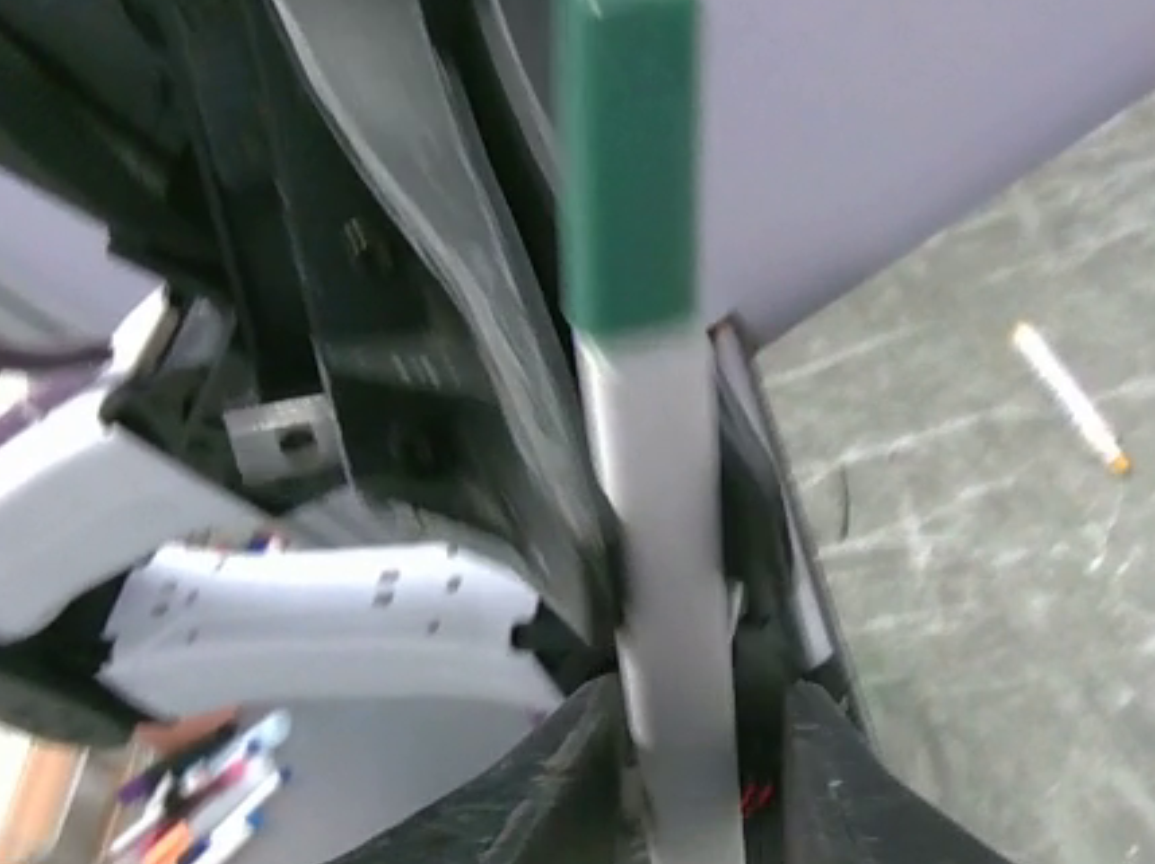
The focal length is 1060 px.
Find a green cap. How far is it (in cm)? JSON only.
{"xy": [623, 4], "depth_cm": 9.6}
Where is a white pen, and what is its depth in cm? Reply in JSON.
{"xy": [1097, 432], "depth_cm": 47.9}
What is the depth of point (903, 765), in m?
0.452
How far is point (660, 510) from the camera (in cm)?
11.5
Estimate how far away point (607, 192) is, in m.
0.106
